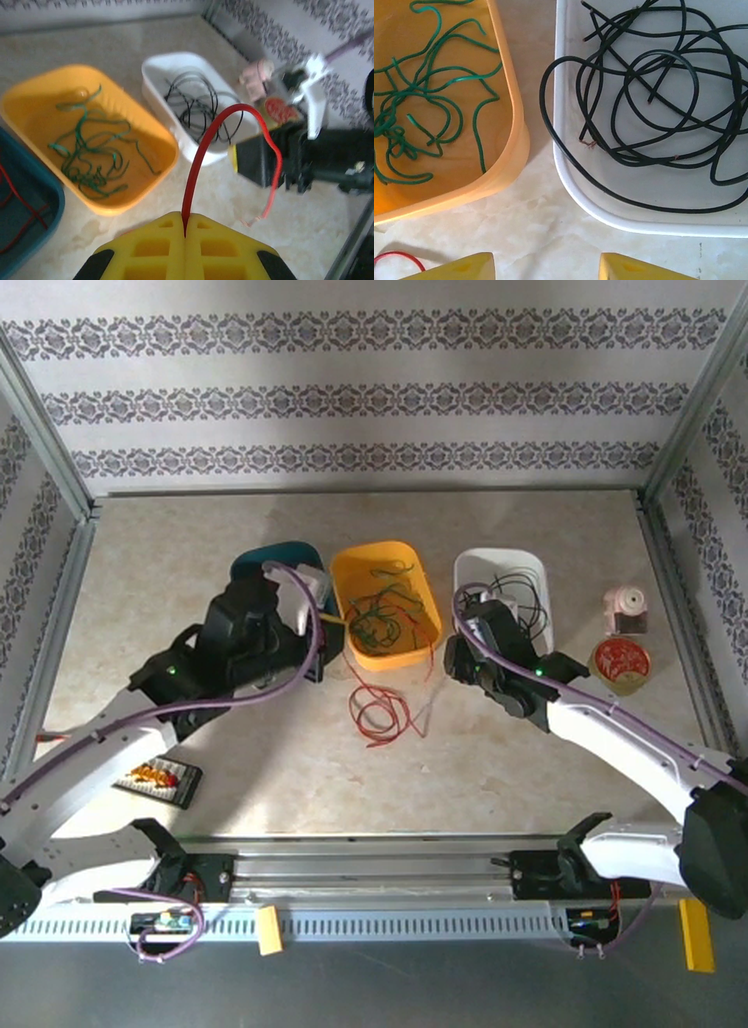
**Follow the gripper's pointing line: does it get within 30 mm of the white bin at <664, 225>?**
no

**By how much, and which way, is the orange bin at <519, 141> off to the side of the gripper?**
Close to 16 mm to the left.

**How far in front of the end effector tip, along its axis, is the orange bin at <519, 141>?**
95 mm more.

**The white bin at <664, 225>: still ahead of the fingertips after they advance 20 mm in the direction they face?**
yes

